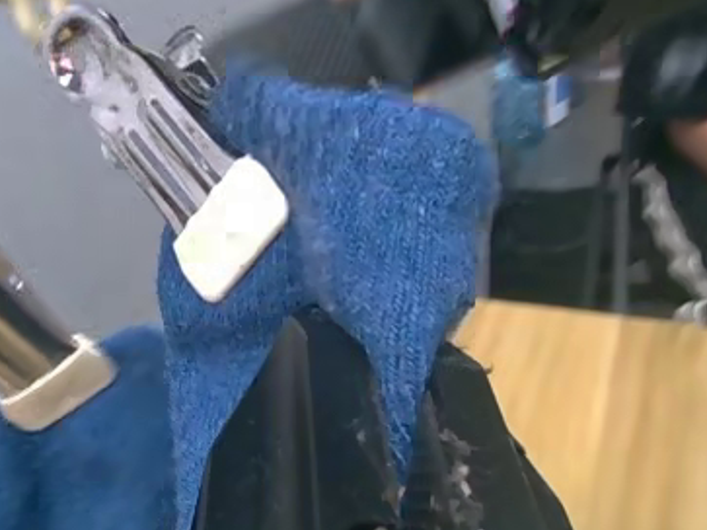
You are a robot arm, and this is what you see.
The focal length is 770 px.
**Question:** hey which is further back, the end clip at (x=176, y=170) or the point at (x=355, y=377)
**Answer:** end clip at (x=176, y=170)

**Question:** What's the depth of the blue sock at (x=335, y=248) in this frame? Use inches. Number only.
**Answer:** 3.4

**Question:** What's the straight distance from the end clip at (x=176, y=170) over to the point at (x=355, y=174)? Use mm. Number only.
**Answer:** 37

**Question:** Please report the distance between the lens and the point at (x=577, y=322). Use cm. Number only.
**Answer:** 53.4

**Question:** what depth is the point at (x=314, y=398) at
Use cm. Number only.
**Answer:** 6.9

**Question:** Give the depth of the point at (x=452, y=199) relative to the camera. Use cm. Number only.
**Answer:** 8.1

